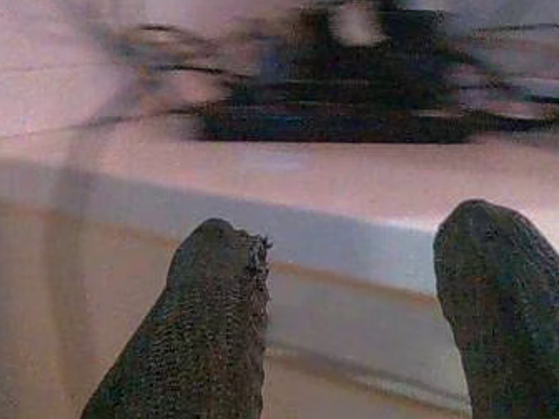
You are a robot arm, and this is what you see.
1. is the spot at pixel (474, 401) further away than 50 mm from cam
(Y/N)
Y
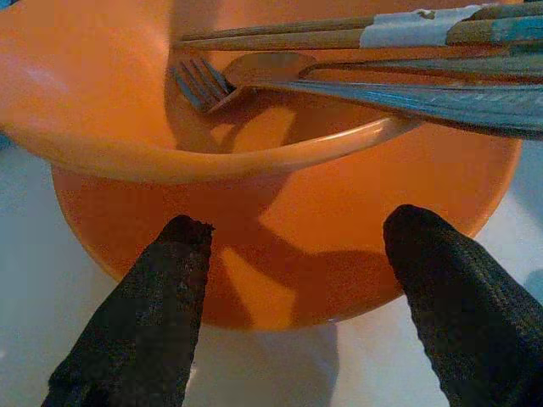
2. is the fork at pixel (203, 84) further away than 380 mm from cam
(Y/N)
N
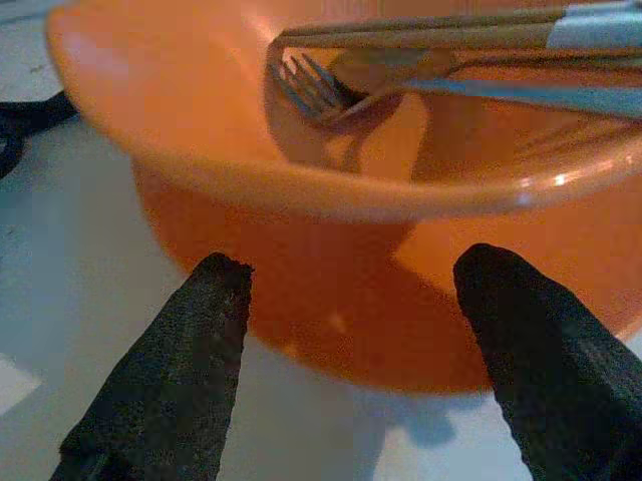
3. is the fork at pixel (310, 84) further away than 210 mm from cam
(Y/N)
N
